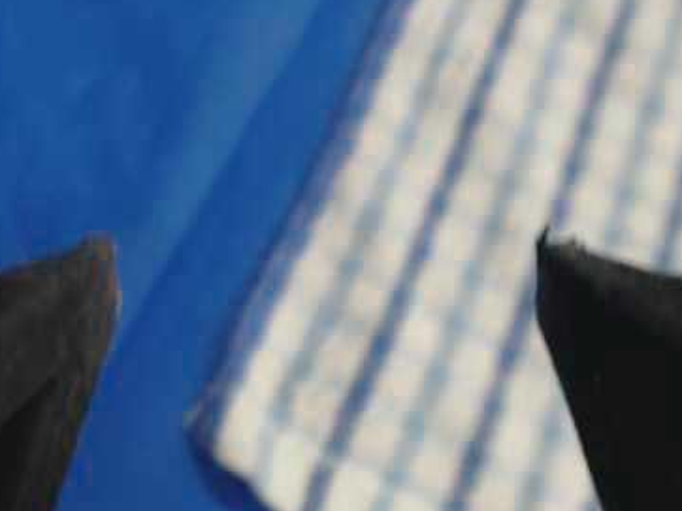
Which lies at the greater depth: the surface at (x=119, y=370) or the surface at (x=649, y=91)?
The surface at (x=649, y=91)
What is the direct line distance between the surface at (x=157, y=112) and the surface at (x=119, y=370)?
7 cm
the surface at (x=289, y=483) or the surface at (x=279, y=87) nearer to camera
The surface at (x=289, y=483)
What's the straight distance from the surface at (x=279, y=87) over to the surface at (x=434, y=378)?
8 cm
What's the camera depth reading for the surface at (x=434, y=378)?
27 cm
How far is the surface at (x=157, y=112) from me, looking through this camera?
29 cm
